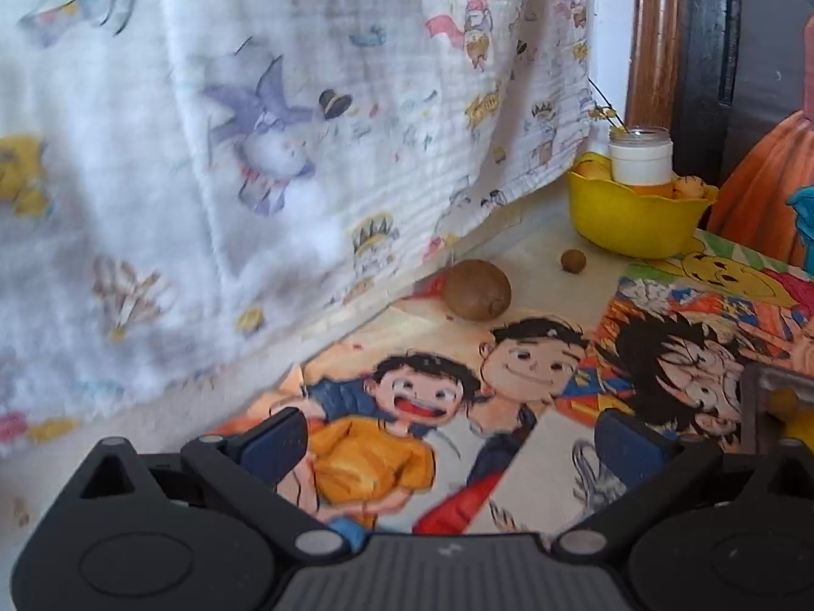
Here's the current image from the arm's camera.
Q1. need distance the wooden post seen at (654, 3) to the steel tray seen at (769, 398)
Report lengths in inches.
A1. About 22.8 inches.

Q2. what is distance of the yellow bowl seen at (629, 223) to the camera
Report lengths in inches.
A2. About 19.6 inches.

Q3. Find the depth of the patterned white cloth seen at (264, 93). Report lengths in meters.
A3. About 0.159 meters.

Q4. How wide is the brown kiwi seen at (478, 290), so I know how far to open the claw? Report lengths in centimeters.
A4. About 5.9 centimeters.

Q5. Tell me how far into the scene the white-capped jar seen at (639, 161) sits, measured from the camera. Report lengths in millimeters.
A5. About 491 millimeters.

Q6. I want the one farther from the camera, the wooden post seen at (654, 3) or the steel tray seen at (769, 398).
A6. The wooden post.

